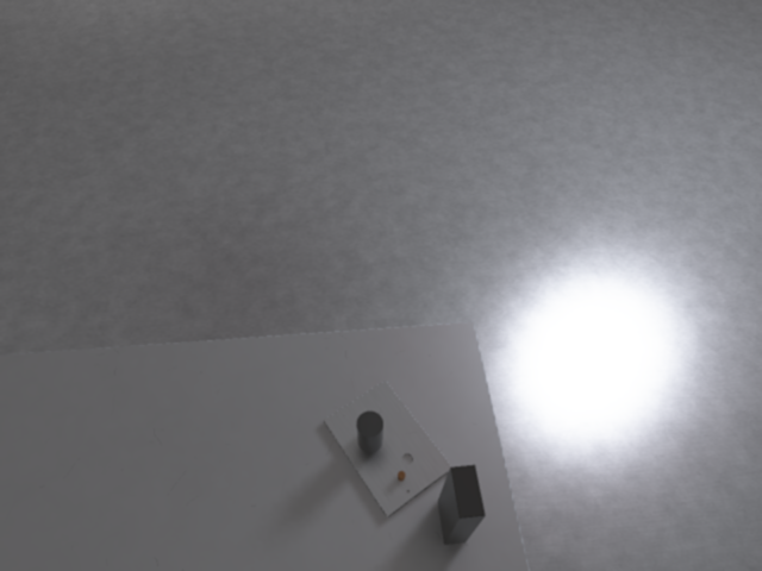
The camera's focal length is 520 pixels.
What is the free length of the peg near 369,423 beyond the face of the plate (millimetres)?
67
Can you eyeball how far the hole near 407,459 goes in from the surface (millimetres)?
4
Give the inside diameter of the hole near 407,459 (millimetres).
16
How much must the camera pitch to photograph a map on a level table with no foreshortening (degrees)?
36
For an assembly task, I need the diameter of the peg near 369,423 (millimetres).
38
